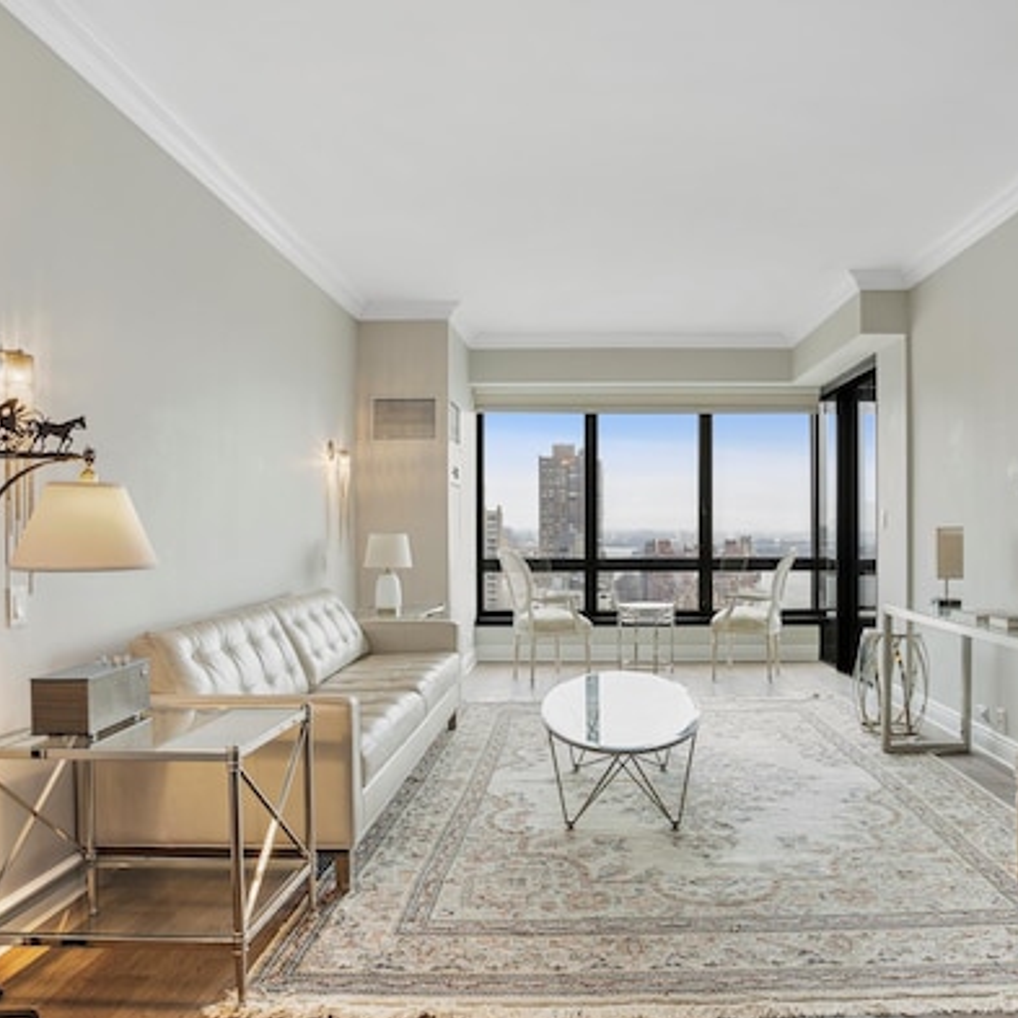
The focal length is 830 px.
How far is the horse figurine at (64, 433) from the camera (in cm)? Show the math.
Edge pixels: (36, 425), (87, 425)
True span ≈ 12.6 cm
Span in pixels = 87 − 36 = 51 px
Depth = focal length × true span / span in pixels = 830 × 12.6 / 51 = 205.1 cm
